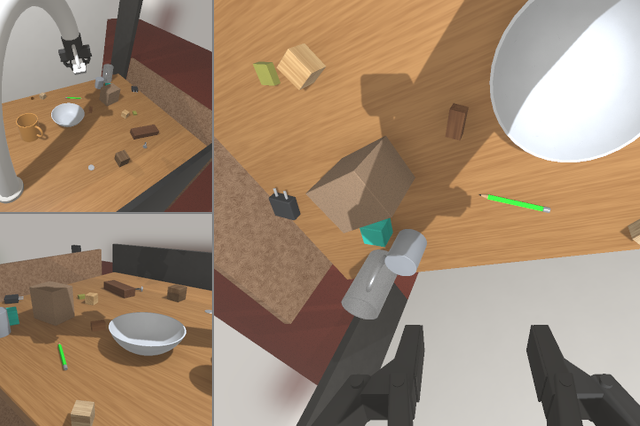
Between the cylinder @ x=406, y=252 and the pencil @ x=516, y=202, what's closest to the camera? The nearer one is the pencil.
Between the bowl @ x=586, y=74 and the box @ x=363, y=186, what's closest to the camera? The nearer one is the bowl.
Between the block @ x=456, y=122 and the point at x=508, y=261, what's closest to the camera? The nearer one is the block @ x=456, y=122.
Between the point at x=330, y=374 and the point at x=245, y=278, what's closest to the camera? The nearer one is the point at x=245, y=278.
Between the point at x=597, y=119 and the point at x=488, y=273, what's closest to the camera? The nearer one is the point at x=597, y=119.
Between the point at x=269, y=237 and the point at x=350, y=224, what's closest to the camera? The nearer one is the point at x=350, y=224.
